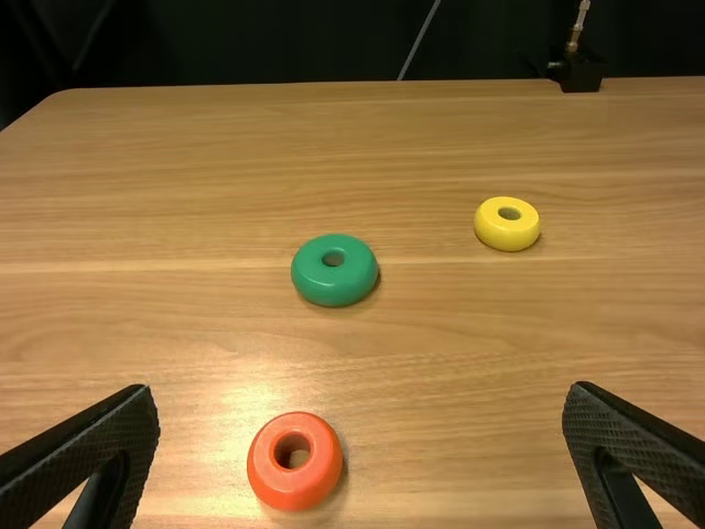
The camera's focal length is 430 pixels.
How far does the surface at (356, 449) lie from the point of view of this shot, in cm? 21.2
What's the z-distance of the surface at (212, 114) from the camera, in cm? 50.8
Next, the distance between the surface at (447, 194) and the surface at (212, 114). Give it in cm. 30.7
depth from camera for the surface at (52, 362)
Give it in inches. 10.0
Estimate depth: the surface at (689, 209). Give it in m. 0.352
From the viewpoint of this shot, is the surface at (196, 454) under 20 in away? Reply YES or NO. YES
